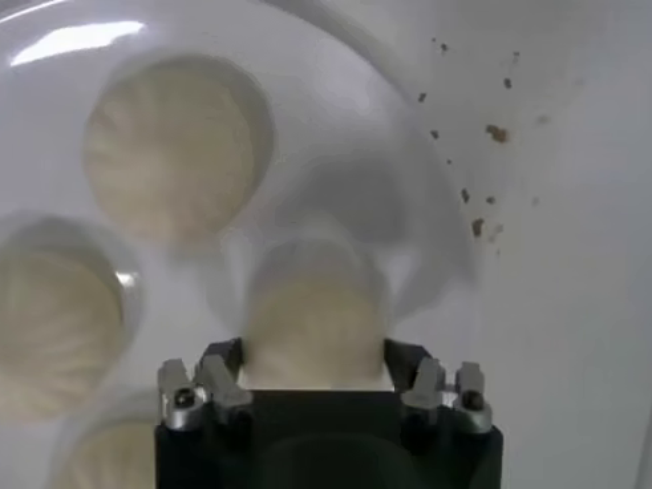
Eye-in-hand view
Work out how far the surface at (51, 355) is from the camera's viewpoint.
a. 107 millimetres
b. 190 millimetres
b

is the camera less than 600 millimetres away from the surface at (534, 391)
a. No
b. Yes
b

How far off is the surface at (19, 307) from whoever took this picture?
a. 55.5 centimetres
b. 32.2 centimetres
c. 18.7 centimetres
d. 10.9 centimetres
c

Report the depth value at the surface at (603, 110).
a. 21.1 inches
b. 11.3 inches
b

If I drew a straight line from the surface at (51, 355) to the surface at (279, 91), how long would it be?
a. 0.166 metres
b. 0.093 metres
a

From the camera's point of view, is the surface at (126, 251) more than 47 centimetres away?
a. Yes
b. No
b

